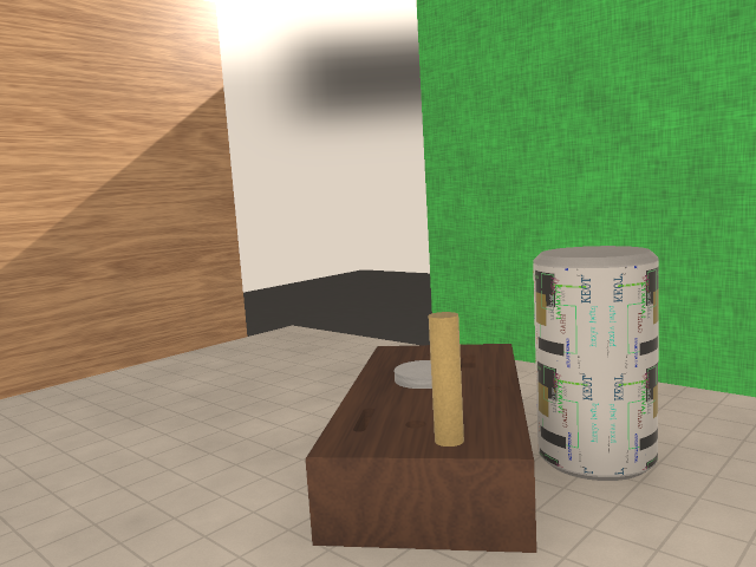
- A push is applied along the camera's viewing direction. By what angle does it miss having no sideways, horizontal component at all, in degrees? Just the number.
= 82
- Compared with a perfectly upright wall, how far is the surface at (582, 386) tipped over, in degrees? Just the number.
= 0
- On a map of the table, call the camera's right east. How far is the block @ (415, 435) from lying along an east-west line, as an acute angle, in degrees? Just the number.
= 81
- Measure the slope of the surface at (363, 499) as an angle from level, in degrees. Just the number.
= 90
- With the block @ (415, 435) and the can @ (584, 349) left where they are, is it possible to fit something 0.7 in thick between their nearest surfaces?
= nope
